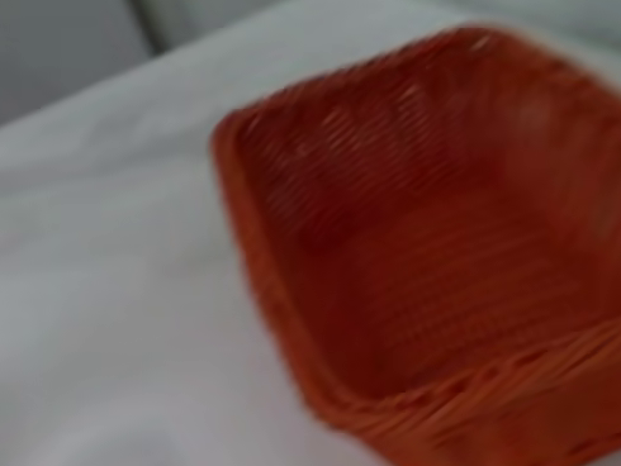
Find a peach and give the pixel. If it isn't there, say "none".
none

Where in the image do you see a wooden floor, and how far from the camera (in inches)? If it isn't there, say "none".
none

